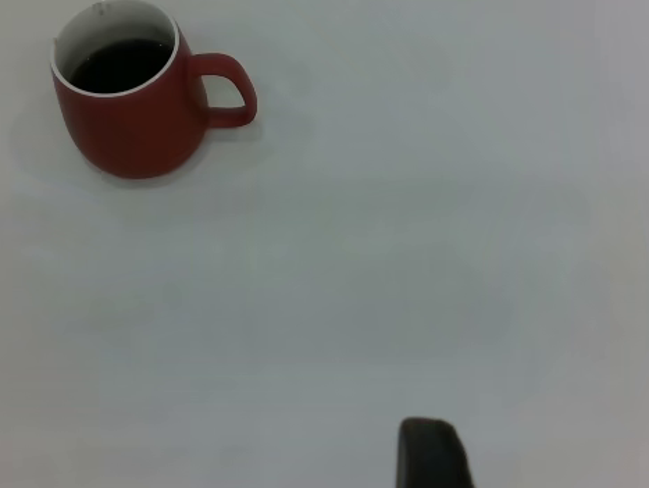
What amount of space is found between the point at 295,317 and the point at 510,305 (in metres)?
0.14

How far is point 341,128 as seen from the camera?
61.1 cm

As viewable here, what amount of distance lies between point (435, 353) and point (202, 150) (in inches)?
8.61

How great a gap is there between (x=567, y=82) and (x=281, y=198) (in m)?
0.23

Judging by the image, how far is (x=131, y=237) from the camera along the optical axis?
0.56m

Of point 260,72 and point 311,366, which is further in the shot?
point 260,72

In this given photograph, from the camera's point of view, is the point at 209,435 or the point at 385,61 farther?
the point at 385,61

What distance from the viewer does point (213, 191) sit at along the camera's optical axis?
0.58m

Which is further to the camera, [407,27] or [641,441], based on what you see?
[407,27]

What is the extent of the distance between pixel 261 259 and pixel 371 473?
0.15m

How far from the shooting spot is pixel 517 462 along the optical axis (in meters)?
0.49

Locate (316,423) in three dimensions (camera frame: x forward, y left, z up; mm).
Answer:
(499, 5, -106)

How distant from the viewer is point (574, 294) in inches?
21.52

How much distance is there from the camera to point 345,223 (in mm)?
570

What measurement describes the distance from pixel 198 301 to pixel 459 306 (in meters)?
0.17

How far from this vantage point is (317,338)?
527 mm

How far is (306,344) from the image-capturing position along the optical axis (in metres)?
0.52

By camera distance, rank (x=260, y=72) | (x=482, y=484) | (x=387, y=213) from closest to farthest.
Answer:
(x=482, y=484) < (x=387, y=213) < (x=260, y=72)

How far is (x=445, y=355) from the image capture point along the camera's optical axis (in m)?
0.52

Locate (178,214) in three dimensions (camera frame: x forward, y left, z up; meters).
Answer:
(0.571, 0.099, 0.020)

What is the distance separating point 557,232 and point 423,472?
1.591 feet

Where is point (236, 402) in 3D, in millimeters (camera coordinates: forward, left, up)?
(504, 52, -95)

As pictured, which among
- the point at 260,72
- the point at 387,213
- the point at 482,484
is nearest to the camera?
the point at 482,484
